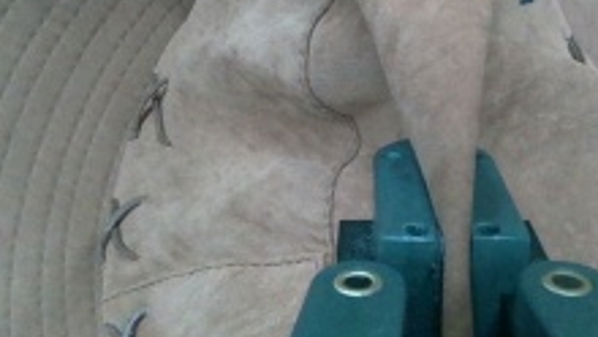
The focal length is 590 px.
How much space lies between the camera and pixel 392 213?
0.291 ft

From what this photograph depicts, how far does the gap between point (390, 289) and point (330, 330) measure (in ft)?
0.034

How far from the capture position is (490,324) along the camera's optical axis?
0.081 m

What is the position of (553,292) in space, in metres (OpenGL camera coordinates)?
(0.031, -0.015, -0.069)

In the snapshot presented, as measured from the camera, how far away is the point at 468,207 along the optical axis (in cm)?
8.8

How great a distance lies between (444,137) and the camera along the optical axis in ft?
0.302

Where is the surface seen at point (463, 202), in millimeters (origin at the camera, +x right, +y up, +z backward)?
(25, -5, -89)

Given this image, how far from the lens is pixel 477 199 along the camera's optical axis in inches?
3.51

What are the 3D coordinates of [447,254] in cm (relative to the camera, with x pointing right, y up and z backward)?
(2.2, -1.3, -8.5)

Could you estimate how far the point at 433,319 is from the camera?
3.26 inches

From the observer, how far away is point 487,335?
0.081 meters

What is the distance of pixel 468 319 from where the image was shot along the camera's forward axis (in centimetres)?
8.3

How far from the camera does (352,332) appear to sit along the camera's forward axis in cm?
6.6
